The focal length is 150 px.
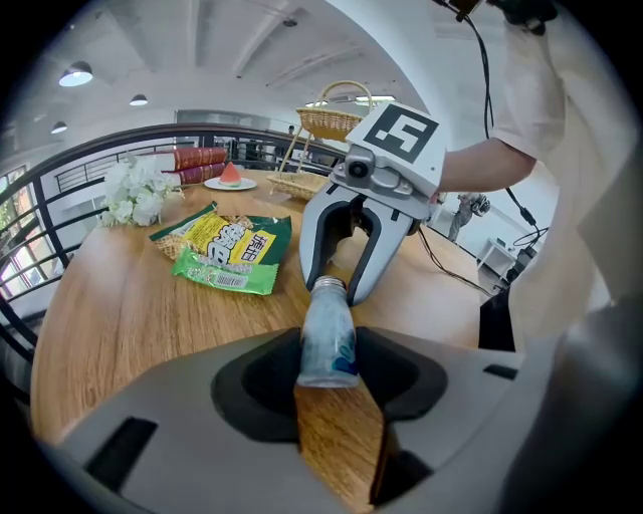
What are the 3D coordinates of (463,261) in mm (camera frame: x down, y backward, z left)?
(18, -396, -457)

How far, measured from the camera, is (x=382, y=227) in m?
0.132

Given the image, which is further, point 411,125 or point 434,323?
point 434,323

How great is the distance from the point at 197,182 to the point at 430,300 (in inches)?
24.64

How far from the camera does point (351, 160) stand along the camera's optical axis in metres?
0.117

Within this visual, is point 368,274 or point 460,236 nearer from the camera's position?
point 368,274

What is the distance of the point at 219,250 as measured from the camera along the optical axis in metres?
0.156

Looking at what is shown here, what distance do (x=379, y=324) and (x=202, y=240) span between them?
224 millimetres

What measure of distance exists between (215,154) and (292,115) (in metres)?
6.123

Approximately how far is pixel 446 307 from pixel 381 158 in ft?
0.763

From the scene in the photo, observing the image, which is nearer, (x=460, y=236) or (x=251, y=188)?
(x=251, y=188)

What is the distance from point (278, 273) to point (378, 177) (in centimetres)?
14.3

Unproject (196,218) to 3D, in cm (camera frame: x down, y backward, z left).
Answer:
(-5.6, -18.1, 18.7)

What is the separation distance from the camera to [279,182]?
1.028 feet

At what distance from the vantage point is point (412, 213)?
12.6cm

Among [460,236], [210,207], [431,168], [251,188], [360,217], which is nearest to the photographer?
[431,168]

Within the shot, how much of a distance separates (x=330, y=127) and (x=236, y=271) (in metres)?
0.347

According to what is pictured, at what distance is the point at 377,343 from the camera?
0.072m

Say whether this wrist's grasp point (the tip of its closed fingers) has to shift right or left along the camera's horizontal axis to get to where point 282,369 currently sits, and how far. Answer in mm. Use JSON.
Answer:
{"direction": "left", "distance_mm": 29}

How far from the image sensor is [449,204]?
3.216 meters

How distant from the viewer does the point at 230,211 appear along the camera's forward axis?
0.855 feet

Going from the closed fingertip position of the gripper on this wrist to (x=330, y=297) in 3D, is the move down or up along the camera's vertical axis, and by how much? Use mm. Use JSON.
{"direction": "up", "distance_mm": 21}

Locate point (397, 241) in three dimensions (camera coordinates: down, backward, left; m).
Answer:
(-0.013, -0.127, -0.065)

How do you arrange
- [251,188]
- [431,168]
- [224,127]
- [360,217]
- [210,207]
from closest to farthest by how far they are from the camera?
[431,168] < [360,217] < [210,207] < [251,188] < [224,127]

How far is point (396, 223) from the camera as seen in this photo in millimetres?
130

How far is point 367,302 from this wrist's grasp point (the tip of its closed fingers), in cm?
7.1

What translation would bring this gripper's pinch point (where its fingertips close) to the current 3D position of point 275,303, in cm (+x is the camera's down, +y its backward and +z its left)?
(-0.8, -2.6, 5.4)
